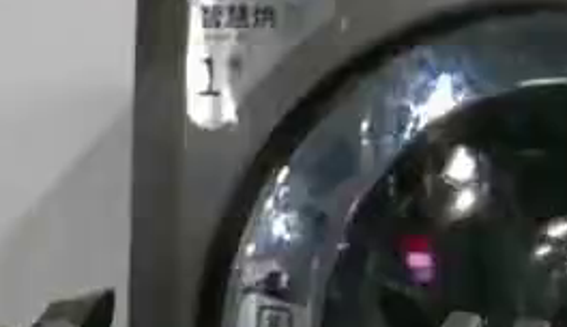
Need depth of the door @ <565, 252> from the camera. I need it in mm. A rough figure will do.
~647 millimetres.
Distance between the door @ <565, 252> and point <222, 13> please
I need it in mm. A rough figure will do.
~365 millimetres.
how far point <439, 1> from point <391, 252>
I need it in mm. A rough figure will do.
~211 millimetres.
